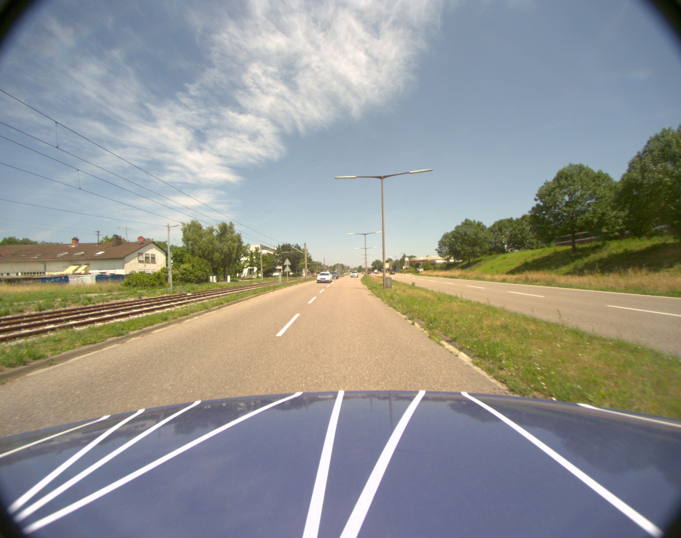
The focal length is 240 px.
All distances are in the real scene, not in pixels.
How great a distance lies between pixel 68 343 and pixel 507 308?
13.6 m

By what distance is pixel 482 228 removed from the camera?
174ft

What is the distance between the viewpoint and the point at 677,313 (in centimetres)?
737

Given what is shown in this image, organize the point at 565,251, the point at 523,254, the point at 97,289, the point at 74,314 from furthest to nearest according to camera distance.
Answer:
the point at 523,254 > the point at 565,251 > the point at 97,289 > the point at 74,314

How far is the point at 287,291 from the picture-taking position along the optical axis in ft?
64.3

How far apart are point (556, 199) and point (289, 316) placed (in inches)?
1257

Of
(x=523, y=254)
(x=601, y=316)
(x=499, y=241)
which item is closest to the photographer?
(x=601, y=316)

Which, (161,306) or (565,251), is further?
(565,251)

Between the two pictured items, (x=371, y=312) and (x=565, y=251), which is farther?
(x=565, y=251)

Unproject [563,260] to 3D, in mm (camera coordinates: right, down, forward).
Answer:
(25743, -1236, 27814)

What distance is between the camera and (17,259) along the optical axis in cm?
3259

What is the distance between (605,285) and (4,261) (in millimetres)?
63933

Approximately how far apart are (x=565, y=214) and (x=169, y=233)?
5024cm

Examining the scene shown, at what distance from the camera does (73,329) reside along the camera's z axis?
7248 millimetres

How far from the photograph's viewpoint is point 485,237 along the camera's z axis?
5152 centimetres

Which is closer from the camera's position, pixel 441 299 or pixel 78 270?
pixel 441 299

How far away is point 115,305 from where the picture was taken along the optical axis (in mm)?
13534

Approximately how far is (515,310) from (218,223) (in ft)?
164

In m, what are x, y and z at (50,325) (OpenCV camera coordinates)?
(-10.46, 1.92, 8.58)

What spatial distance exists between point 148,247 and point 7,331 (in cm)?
3563

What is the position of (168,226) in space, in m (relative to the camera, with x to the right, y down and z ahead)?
(-21.77, -5.69, 30.08)

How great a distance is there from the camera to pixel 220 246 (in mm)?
47167

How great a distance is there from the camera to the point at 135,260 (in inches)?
1374
